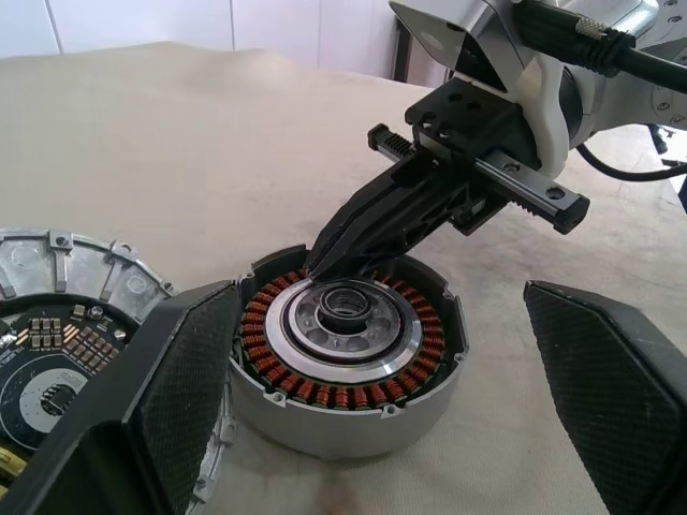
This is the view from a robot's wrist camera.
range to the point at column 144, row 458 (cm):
6
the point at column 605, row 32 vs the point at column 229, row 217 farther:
point at column 229, row 217
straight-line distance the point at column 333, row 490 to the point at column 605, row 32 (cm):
16
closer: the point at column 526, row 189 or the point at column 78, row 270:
point at column 78, row 270
